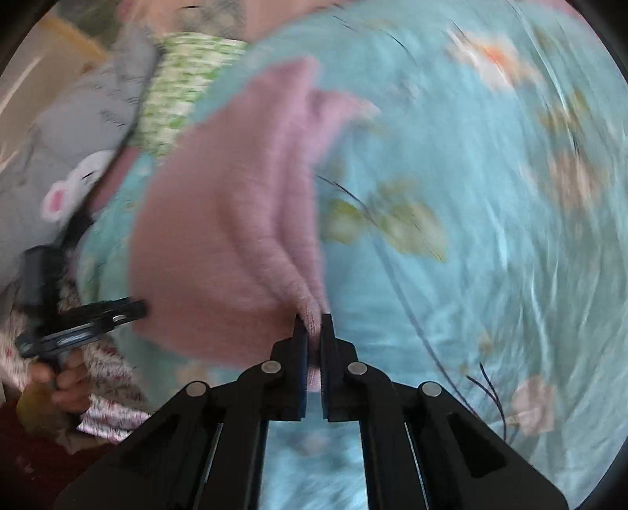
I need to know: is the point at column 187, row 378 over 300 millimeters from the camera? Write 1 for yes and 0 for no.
0

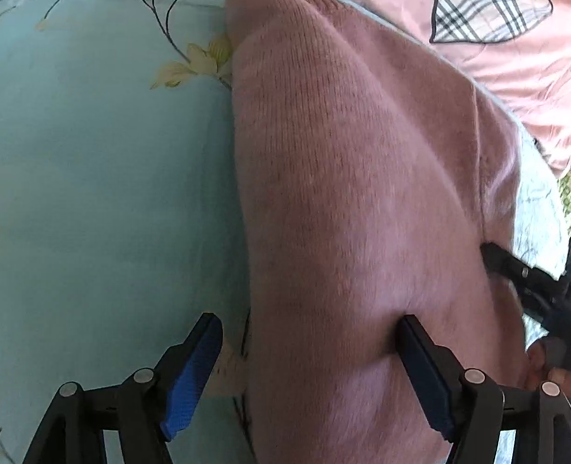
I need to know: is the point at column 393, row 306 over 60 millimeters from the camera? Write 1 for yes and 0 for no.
1

